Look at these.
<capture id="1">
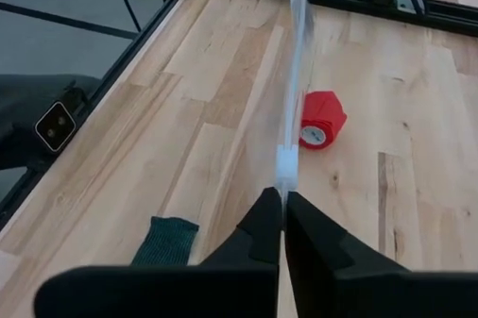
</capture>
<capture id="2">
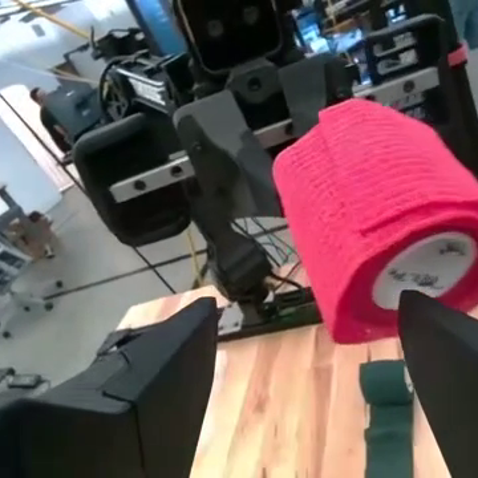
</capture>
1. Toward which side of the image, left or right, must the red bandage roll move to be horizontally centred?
left
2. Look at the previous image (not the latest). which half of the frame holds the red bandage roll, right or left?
right
